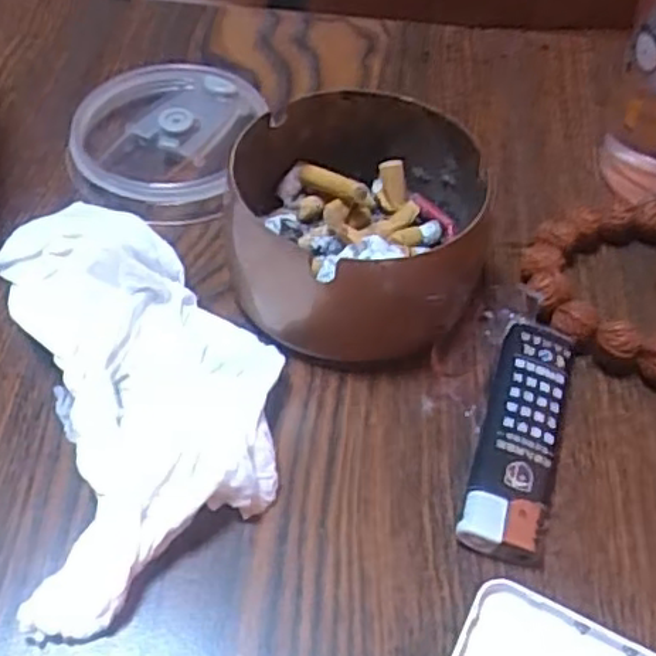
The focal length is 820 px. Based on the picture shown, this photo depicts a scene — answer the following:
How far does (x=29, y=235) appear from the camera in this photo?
0.277 metres

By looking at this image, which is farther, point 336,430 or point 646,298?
point 646,298

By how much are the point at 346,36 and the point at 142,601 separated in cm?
28.9

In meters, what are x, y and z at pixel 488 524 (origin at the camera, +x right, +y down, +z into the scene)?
(0.044, 0.054, 0.229)

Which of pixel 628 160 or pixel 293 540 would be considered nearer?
pixel 293 540

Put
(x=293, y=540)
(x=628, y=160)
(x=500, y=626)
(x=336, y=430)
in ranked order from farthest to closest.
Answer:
(x=628, y=160)
(x=336, y=430)
(x=293, y=540)
(x=500, y=626)

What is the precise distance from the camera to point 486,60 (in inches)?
15.56

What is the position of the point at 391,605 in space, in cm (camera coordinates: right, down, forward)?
(1.7, 7.5, 22.4)

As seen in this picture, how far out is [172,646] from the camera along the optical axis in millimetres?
212

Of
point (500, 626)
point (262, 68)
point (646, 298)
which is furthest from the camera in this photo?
point (262, 68)

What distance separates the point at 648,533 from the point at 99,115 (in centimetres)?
25.8

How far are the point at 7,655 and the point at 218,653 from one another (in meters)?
0.054

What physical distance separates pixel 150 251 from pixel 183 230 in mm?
40

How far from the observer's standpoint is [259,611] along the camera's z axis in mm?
220

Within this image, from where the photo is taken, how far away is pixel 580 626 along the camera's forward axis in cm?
21.0

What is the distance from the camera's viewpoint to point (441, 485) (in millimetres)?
246

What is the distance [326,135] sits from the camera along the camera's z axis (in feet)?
0.984

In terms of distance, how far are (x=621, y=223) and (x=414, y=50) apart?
0.143 m

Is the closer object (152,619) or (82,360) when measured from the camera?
(152,619)

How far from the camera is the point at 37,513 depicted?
23.6cm

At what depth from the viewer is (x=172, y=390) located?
250 millimetres

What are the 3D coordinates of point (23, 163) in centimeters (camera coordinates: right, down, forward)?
(-12.5, -6.7, 33.1)

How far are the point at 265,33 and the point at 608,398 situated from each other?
0.799 feet
